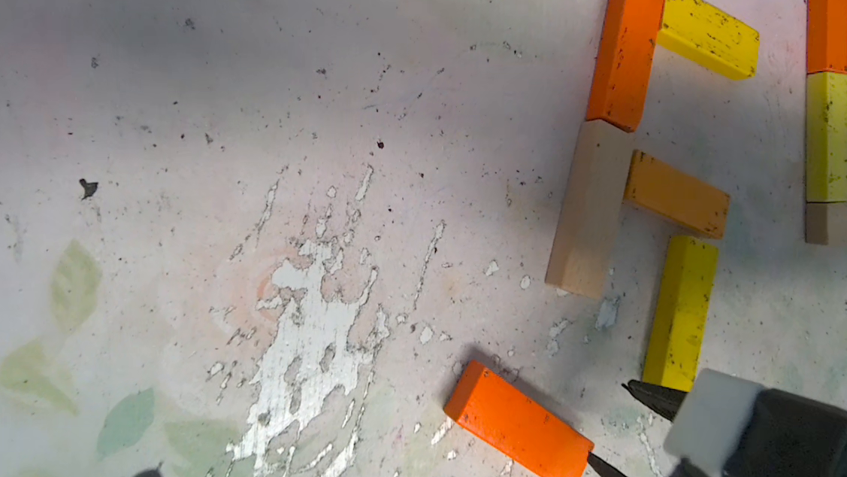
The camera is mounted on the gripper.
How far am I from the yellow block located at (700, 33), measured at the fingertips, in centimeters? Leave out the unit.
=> 30.6
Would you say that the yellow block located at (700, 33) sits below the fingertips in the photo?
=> no
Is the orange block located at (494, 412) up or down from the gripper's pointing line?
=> down
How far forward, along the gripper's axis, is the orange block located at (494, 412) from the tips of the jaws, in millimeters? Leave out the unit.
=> 113
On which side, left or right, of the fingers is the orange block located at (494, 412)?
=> right
